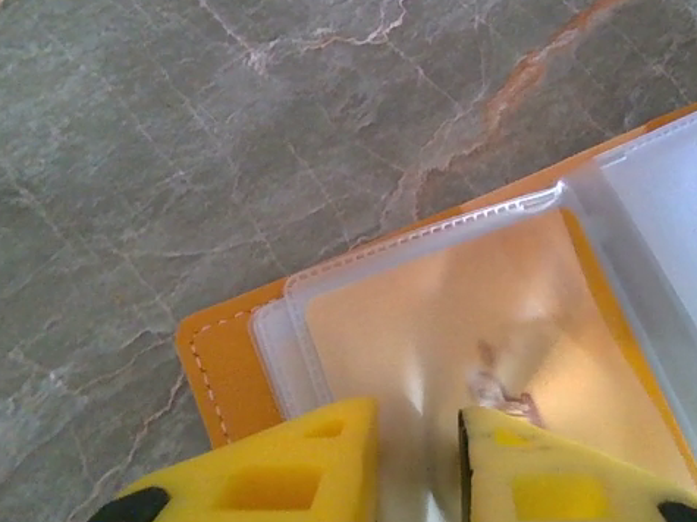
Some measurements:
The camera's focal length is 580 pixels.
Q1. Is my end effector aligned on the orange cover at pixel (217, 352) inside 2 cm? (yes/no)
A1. No.

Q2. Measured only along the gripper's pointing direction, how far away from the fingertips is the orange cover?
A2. 1.4 cm.

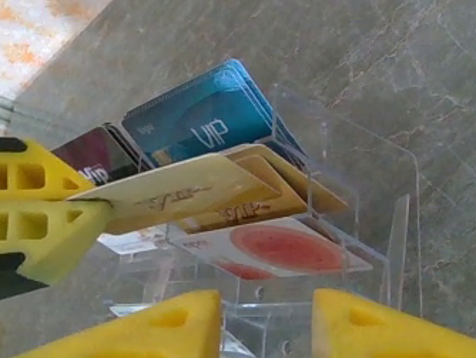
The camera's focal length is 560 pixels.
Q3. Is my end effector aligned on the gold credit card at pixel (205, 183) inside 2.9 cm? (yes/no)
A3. No.

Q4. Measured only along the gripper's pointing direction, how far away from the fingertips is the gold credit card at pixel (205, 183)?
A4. 11.3 cm.

